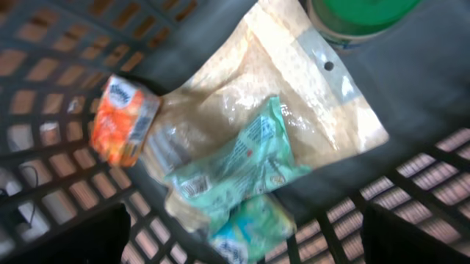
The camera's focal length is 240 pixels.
From the camera, which is not to the right of the other, the green packet seen at (x=250, y=167) or the orange packet seen at (x=128, y=108)? Answer: the orange packet
If this shot were displayed unmirrored, unlike a selfie preview, is the green packet seen at (x=250, y=167) on the right or left of the orange packet seen at (x=128, y=108)? Answer: right
